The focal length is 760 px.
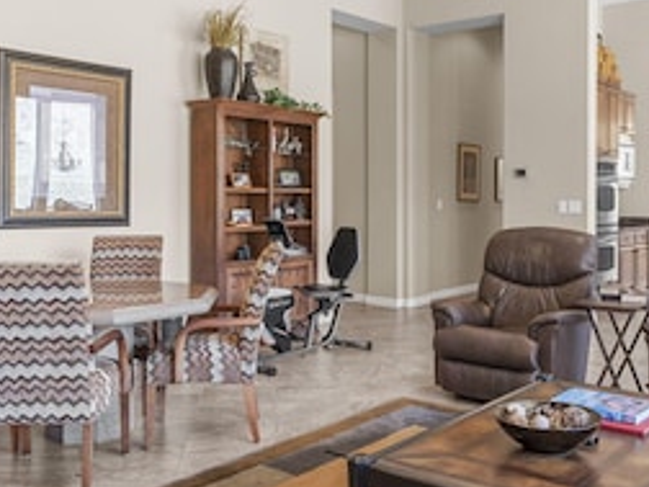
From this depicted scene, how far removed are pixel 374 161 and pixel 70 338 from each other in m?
5.54

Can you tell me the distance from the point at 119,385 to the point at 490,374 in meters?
2.06

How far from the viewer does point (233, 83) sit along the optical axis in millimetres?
5950

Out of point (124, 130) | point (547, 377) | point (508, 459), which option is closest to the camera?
point (508, 459)

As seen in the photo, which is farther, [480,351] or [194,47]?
[194,47]

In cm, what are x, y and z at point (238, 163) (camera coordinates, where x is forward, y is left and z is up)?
(637, 71, 68)

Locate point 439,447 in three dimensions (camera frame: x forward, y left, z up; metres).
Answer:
(2.51, -0.38, -0.65)

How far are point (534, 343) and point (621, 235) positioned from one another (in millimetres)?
4117

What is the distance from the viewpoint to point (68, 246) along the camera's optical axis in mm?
5334

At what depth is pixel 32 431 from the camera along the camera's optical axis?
13.8ft

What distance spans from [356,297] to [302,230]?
2.07 meters

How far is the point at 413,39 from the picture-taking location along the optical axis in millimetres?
8088

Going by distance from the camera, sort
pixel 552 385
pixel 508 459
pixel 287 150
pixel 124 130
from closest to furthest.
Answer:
pixel 508 459 → pixel 552 385 → pixel 124 130 → pixel 287 150

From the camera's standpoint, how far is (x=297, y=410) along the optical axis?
4.55m

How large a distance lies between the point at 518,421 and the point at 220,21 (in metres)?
4.43

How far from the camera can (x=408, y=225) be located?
325 inches

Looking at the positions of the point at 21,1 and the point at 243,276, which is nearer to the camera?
the point at 21,1

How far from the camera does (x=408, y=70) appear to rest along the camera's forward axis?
8036mm

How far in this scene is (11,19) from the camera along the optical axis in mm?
4910

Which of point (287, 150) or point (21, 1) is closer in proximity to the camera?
point (21, 1)

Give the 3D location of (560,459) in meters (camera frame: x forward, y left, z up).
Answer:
(2.39, -0.73, -0.66)

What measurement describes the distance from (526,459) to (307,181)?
4684mm

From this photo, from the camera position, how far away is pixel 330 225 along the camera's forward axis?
7618mm
